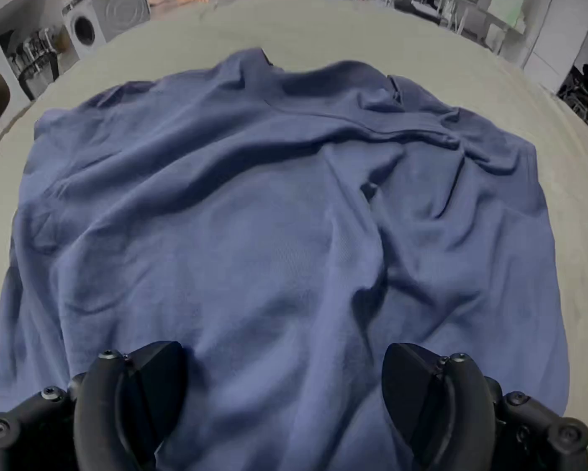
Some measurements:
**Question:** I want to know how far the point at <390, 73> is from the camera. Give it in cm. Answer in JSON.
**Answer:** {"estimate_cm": 20}

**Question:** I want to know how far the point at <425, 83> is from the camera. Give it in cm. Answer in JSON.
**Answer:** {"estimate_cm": 20}

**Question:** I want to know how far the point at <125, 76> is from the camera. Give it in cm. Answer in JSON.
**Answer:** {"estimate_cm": 21}

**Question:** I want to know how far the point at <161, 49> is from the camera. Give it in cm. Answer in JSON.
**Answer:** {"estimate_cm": 25}

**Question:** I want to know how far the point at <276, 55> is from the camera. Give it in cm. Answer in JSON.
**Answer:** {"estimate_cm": 21}

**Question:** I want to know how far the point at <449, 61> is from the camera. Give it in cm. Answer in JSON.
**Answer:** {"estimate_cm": 27}

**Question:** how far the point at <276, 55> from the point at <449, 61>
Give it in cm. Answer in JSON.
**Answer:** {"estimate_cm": 30}

